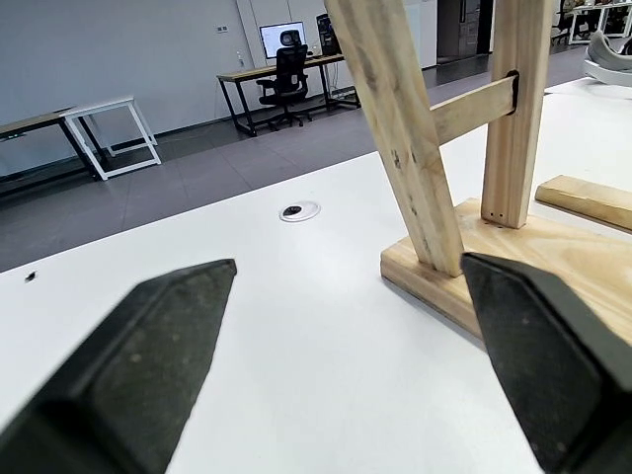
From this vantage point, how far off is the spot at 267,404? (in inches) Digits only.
8.1
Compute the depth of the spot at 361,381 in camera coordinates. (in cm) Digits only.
20.9
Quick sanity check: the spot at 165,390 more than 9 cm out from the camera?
nope
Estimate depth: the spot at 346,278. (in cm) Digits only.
29.5
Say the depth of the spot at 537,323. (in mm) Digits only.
62
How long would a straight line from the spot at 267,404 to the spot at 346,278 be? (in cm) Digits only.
13.3
